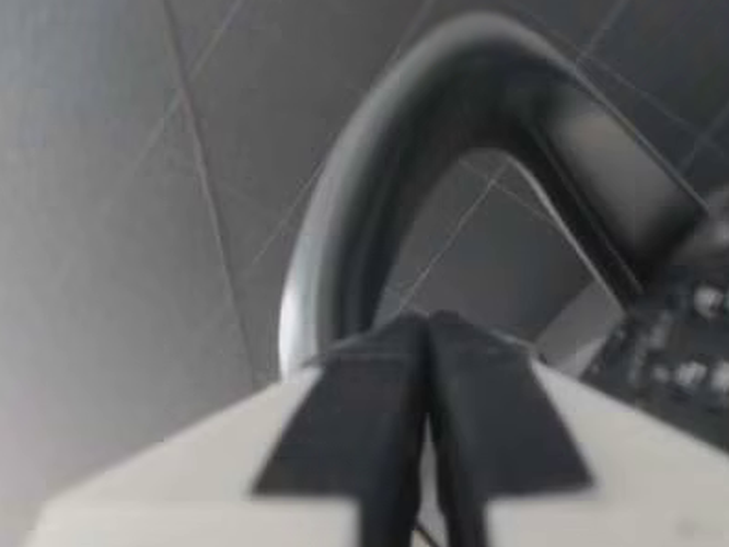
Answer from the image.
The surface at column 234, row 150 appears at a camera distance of 0.38 metres.
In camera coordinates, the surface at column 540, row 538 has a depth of 0.06 metres.
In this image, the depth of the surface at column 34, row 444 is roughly 0.41 metres.
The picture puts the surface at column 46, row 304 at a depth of 0.39 metres.
